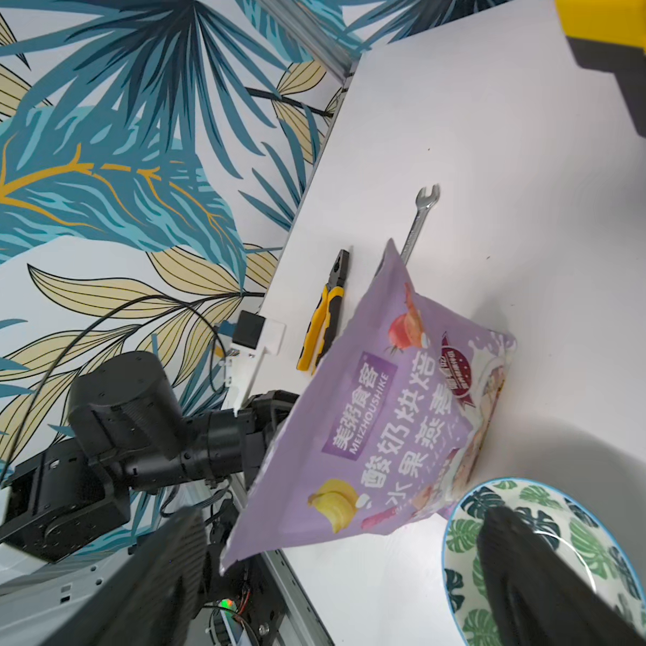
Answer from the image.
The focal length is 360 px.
**Question:** Is the wrench @ (x=423, y=200) on the gripper's line, within 2 inches? Write 1 for yes and 0 for no.
**Answer:** 0

**Question:** Is the lilac pouch @ (x=373, y=451) less than 6.3 inches from the gripper's fingertips? Write 1 for yes and 0 for no.
**Answer:** 1

**Question:** Left of the end effector or right of it, where's the leaf-patterned breakfast bowl @ (x=556, y=517)?
**Answer:** right

**Question:** how far do the fingers have to go forward to get to the wrench @ (x=423, y=200)
(in inches) Round it.
**Answer:** 16

